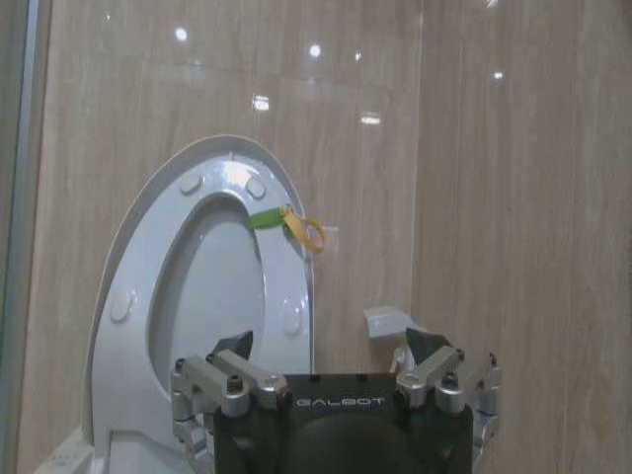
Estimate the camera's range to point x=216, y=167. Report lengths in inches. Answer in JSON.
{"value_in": 25.3}
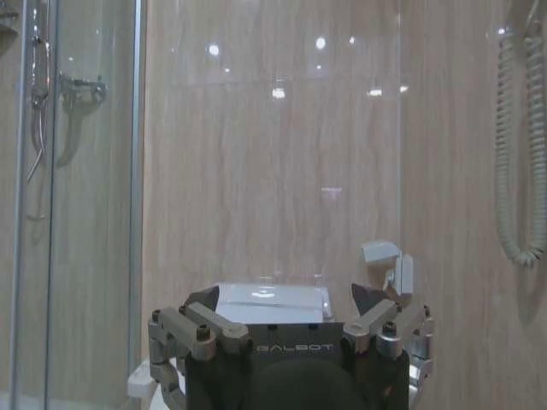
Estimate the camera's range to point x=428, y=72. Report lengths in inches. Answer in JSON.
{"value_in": 33.3}
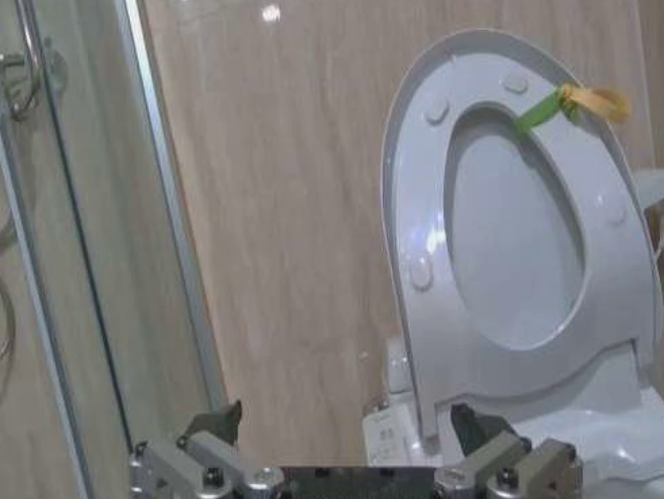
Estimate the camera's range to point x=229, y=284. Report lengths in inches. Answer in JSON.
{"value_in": 39.6}
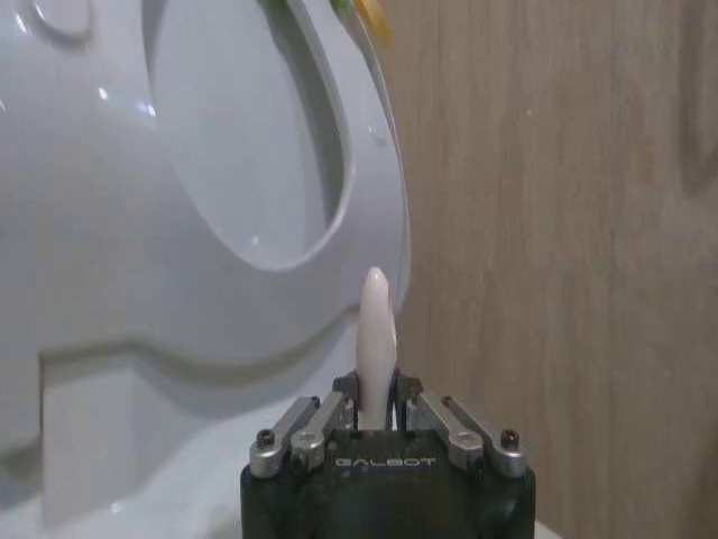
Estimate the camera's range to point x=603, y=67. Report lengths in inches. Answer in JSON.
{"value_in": 22.5}
